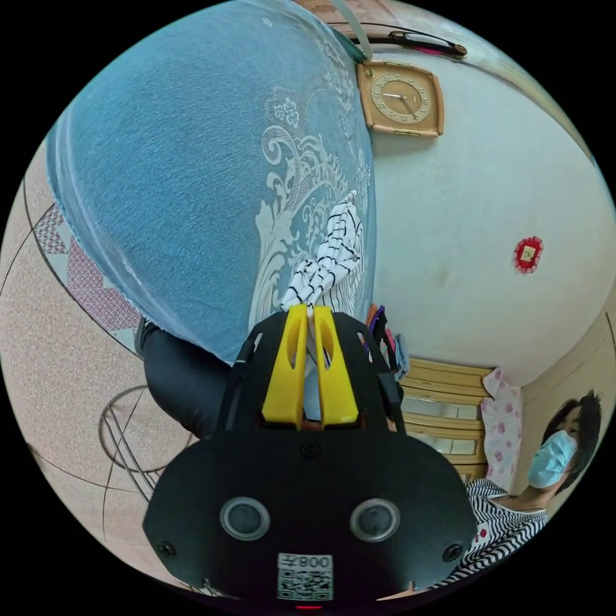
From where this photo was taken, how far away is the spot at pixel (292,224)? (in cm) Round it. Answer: 24
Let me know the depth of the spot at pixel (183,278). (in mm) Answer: 124
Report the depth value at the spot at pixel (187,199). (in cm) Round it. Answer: 10
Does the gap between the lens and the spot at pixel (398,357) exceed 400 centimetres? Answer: No
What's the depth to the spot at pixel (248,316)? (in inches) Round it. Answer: 7
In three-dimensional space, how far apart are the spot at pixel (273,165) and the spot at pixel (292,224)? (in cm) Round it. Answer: 9
